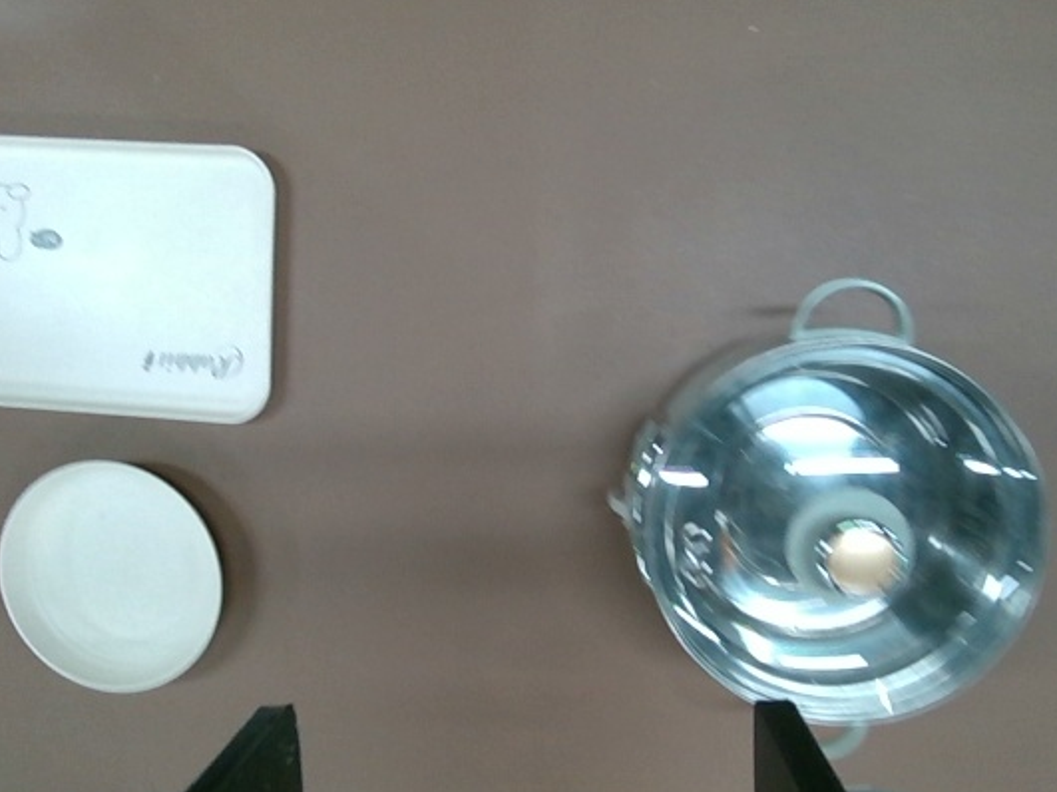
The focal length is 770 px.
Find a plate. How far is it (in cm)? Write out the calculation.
Location: (112, 576)
Edges: (109, 462), (109, 691)
Span in pixels = 691 - 462 = 229 px
Physical span: about 20.1 cm
Depth = focal length * physical span / span in pixels = 770 * 20.1 / 229 = 67.6 cm
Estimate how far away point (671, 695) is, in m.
0.630
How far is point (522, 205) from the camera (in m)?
0.599
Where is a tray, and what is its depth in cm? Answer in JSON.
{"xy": [106, 277], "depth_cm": 63.3}
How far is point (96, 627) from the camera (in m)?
0.669
